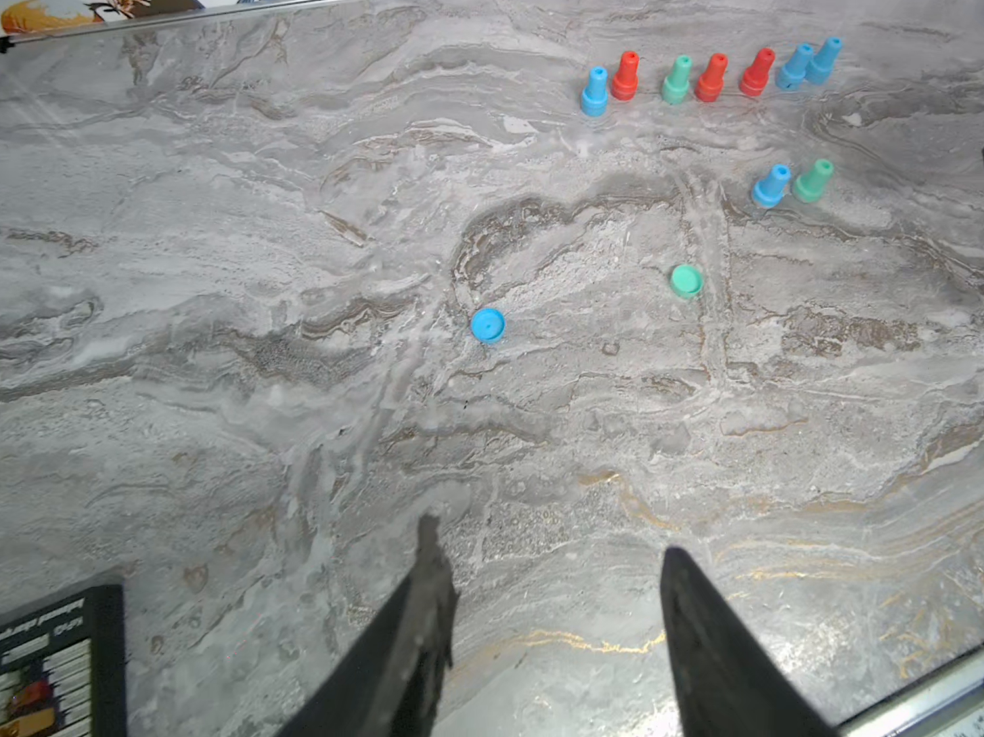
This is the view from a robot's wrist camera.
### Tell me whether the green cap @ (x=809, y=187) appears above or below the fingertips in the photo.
The green cap @ (x=809, y=187) appears above the fingertips in the photo.

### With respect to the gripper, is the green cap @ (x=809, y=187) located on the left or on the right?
The green cap @ (x=809, y=187)? right.

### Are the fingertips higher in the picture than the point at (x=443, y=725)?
Yes.

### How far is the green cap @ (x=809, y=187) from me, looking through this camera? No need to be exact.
Its depth is about 40 cm.

